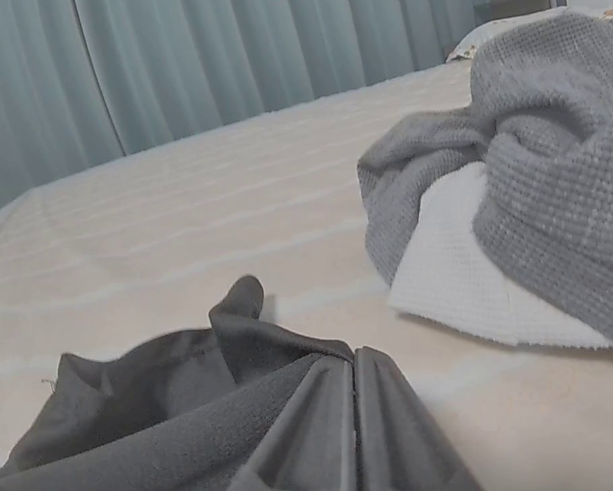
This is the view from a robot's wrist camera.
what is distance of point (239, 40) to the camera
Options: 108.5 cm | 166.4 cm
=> 108.5 cm
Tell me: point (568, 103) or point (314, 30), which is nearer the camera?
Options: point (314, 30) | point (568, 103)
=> point (568, 103)
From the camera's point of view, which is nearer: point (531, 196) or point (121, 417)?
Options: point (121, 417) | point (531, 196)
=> point (531, 196)
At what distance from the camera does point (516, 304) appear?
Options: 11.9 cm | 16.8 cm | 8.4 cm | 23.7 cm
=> 11.9 cm
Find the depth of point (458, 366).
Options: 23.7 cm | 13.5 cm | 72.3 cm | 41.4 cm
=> 13.5 cm
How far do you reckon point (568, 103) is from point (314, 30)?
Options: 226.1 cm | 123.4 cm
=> 123.4 cm
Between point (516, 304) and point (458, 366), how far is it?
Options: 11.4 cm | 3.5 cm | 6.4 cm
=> 3.5 cm
